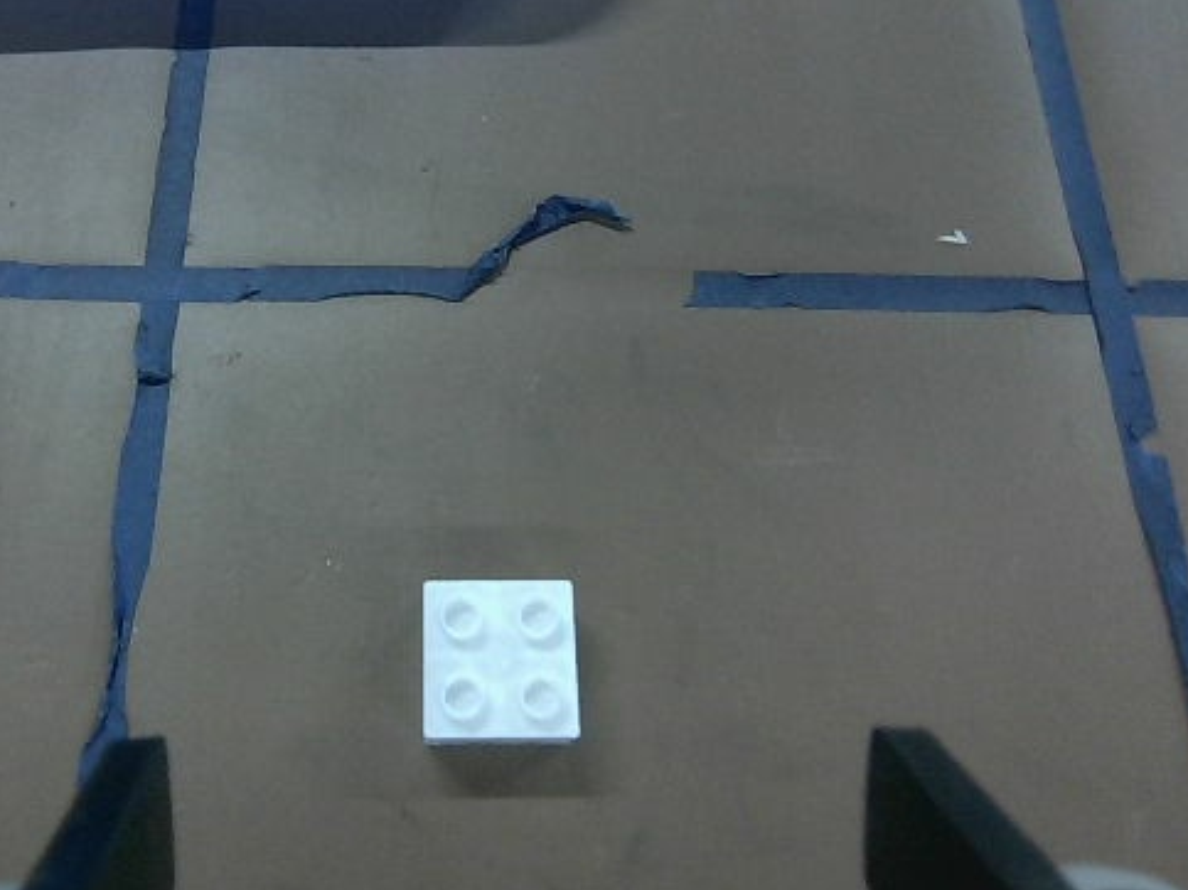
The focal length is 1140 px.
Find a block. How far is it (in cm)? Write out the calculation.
Position in the image: (498, 637)
Edges: (501, 581), (501, 741)
Span in the image = 741 − 581 = 160 px
Actual span ≈ 3.2 cm
Distance = focal length × actual span ÷ span in the image = 1140 × 3.2 ÷ 160 = 22.8 cm
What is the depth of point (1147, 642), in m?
0.253
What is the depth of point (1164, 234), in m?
0.292
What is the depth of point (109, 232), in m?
0.297
